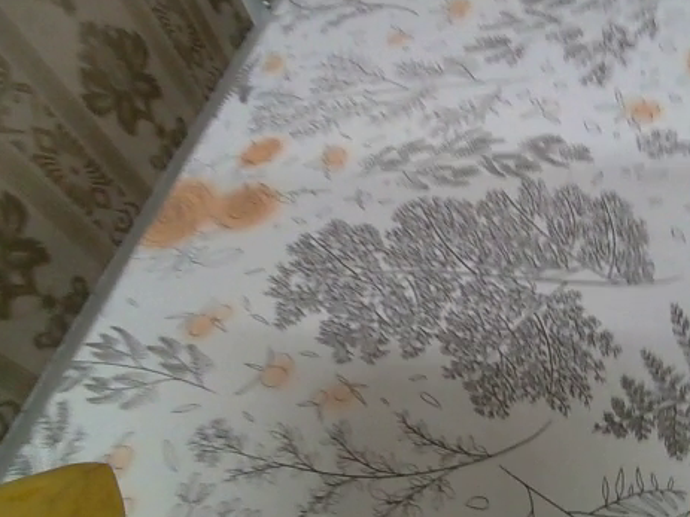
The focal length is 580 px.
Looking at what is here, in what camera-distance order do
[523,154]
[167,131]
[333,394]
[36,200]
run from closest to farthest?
1. [333,394]
2. [523,154]
3. [36,200]
4. [167,131]

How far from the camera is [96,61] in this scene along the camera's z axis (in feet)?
1.214

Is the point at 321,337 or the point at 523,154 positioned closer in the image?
the point at 321,337

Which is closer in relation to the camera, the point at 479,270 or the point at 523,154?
the point at 479,270

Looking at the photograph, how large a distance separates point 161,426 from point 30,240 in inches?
6.31

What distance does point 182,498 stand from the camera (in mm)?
211

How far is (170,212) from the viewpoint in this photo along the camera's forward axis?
31.4 cm

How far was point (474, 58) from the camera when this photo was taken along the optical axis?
0.312 m

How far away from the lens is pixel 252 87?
0.364 metres

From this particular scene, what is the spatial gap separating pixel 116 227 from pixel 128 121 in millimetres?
70

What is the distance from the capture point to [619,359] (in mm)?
188

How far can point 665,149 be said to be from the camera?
0.234 meters

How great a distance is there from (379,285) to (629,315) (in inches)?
3.83

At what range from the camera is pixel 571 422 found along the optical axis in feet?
0.595

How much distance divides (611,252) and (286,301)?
0.438 ft

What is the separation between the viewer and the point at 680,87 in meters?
0.253

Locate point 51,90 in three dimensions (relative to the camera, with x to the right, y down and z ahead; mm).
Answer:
(-165, -95, 343)

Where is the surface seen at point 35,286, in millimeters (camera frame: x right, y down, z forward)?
(-171, 16, 335)

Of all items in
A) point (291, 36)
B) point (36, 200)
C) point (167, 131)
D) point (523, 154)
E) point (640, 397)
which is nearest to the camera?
point (640, 397)

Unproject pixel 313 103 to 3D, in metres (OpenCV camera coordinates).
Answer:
(-0.017, -0.087, 0.333)

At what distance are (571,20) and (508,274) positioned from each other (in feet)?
0.556

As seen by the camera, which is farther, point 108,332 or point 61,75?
point 61,75
